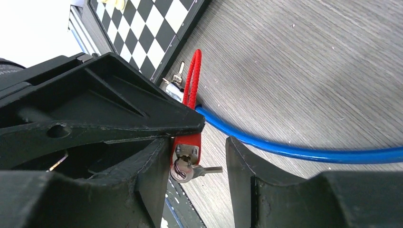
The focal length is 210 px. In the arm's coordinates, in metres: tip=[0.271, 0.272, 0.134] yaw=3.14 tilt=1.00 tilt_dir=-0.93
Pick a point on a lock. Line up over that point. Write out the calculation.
Lock: at (187, 141)
Going straight down, the gripper lands at: (270, 118)
Offset right in the image ≈ 0.010 m (measured in the arm's xy plane; from this camera angle, the point appears left of the landing spot)
Offset up in the image ≈ 0.003 m
Image right, in the arm's axes = (cos(yaw), sin(yaw)) = (cos(3.14), sin(3.14)) = (-1.000, 0.002)
Image up, in the arm's axes = (-sin(yaw), cos(yaw)) = (-0.002, -1.000)
Move = offset right × image right + offset up × image up = 0.010 × (-1.000, 0.002) + 0.003 × (-0.002, -1.000) = (-0.010, -0.003) m
New position = tip + move = (0.271, 0.272) + (-0.010, -0.003) = (0.261, 0.269) m
Length of the move = √((-0.010)² + (-0.003)²) = 0.010 m
Lined up before the move (within 0.02 m)? 0.010 < 0.02, so yes
